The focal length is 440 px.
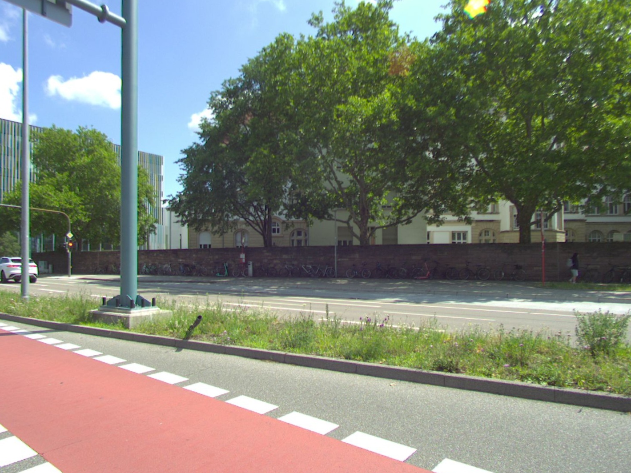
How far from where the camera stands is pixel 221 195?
29.5 m

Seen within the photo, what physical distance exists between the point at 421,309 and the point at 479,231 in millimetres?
45163

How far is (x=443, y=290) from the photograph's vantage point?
21.0m

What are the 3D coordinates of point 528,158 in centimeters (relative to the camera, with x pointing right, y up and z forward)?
(1038, 372, 2291)

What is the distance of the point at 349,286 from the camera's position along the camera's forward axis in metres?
24.6

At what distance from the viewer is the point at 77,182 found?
142ft

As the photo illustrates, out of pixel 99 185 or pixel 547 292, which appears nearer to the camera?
pixel 547 292

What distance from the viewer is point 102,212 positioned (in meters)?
44.1

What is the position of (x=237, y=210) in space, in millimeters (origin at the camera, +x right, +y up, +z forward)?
(-6222, 2012, 34691)

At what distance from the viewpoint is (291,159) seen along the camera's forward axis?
25618 millimetres

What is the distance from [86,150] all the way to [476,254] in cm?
4269

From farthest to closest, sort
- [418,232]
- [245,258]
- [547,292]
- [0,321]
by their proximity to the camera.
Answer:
[418,232], [245,258], [547,292], [0,321]

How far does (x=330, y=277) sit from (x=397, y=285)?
7.35 meters

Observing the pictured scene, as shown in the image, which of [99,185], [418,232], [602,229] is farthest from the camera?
[602,229]

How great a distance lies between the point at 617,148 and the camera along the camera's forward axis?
64.9 feet

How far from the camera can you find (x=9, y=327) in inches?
335

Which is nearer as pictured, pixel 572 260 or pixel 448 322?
pixel 448 322

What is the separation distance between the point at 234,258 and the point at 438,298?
63.5 ft

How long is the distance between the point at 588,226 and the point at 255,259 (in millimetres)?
47468

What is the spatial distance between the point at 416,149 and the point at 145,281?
21.2 m

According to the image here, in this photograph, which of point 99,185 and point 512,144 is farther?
point 99,185

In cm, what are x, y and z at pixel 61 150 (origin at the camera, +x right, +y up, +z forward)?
(-2734, 900, 4563)

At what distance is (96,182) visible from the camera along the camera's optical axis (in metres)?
44.8
